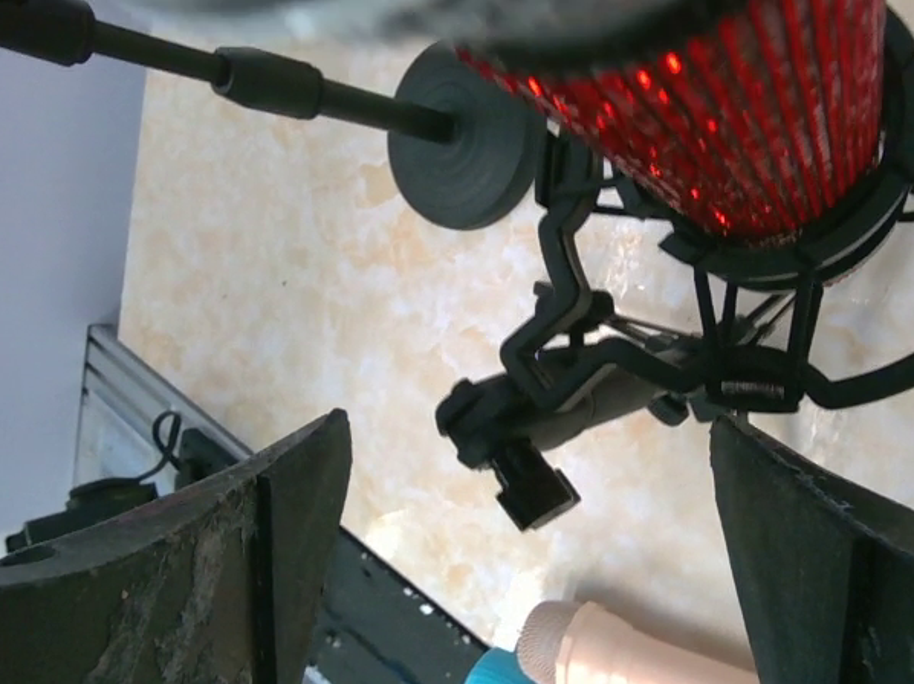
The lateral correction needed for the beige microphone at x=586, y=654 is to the right.
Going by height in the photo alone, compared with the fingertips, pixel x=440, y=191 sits higher.
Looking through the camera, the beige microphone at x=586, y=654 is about 31.6 centimeters away.
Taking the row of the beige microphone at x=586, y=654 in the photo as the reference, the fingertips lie above it.
